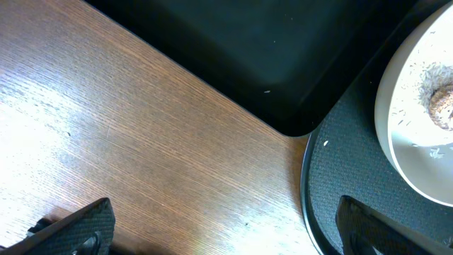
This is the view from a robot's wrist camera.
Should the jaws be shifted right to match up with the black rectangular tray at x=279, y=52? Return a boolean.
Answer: true
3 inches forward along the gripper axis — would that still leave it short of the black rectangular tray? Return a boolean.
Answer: true
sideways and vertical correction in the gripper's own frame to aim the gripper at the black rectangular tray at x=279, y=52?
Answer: right 2.0 inches and up 1.6 inches
